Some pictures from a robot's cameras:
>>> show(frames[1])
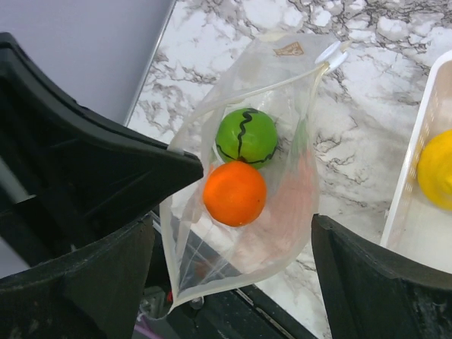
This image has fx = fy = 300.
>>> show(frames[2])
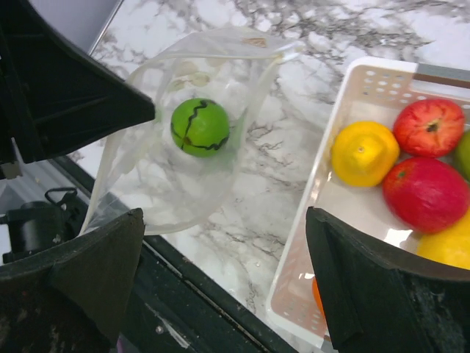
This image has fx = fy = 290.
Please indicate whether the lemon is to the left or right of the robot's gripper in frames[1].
right

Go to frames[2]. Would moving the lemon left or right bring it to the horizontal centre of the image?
left

